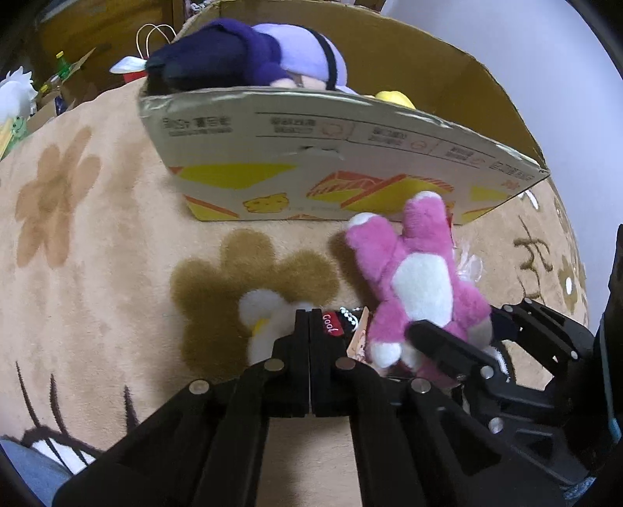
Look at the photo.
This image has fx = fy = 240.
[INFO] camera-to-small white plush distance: 0.148 m.
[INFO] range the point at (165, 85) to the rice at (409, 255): Rice not visible.
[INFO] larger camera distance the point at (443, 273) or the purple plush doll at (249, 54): The point at (443, 273).
